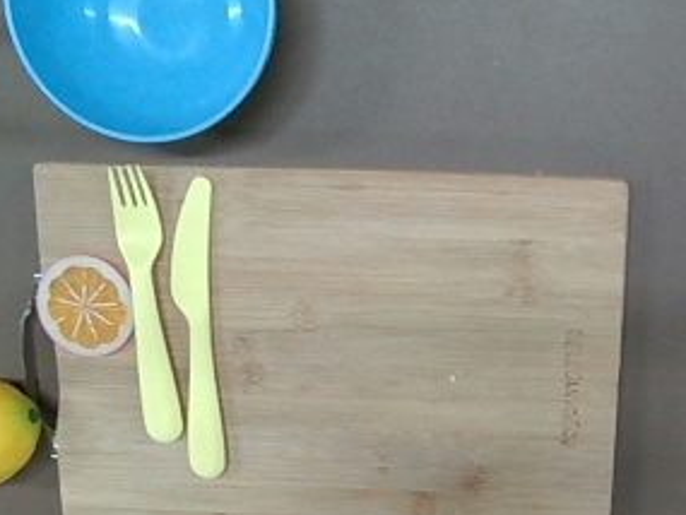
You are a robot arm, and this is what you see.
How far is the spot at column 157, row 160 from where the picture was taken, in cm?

55.7 cm or so.

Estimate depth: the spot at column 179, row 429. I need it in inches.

Approximately 22.2 in.

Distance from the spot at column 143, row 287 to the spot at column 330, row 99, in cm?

It's about 15.0 cm.

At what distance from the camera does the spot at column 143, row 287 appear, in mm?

555 mm.

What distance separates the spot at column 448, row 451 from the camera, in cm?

Somewhere near 53.8 cm.

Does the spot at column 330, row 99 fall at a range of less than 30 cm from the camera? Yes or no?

no

